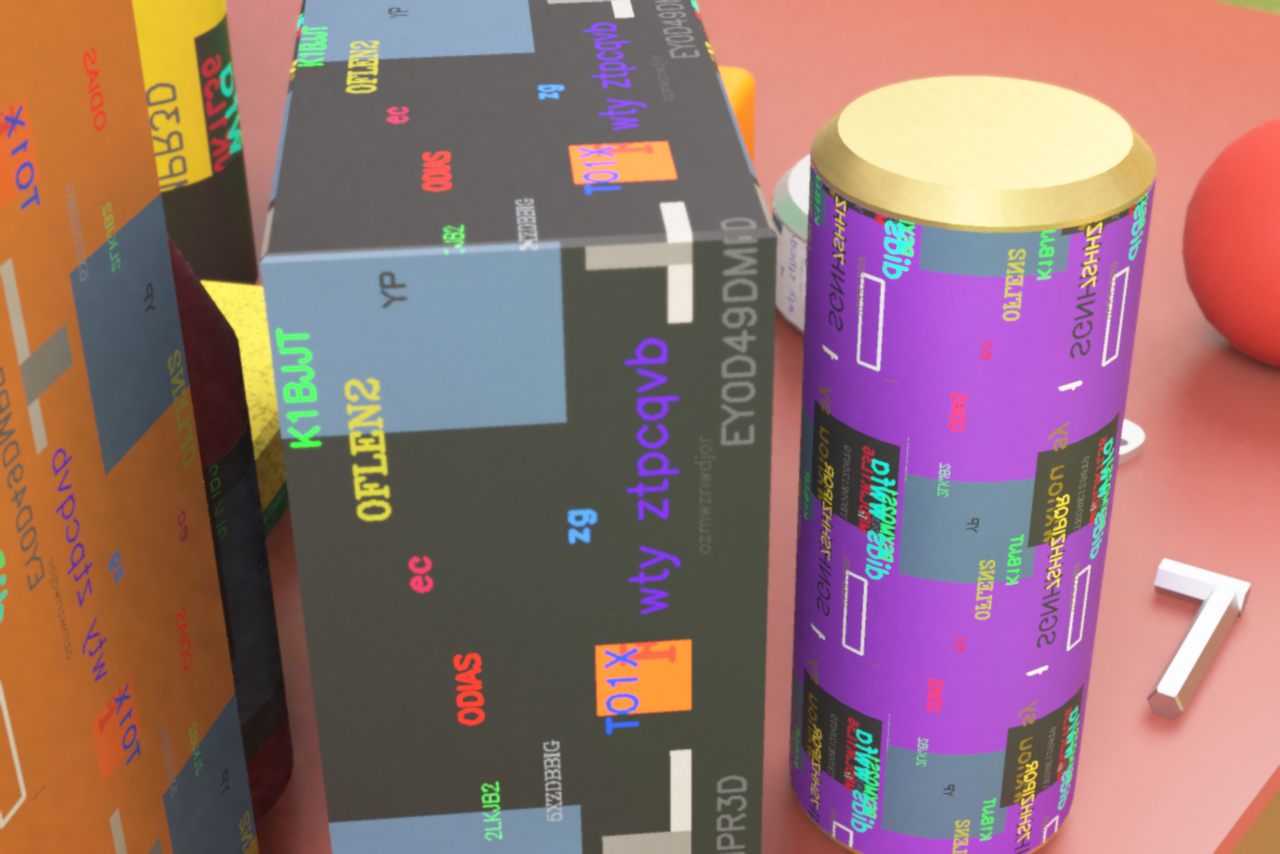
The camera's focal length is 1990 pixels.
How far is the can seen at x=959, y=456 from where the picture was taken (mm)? Roughly 307 mm from the viewpoint.
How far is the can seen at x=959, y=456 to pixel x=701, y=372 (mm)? It's about 84 mm.
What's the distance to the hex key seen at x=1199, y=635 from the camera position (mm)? It's 405 mm away.
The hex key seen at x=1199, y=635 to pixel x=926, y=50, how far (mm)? They're about 355 mm apart.
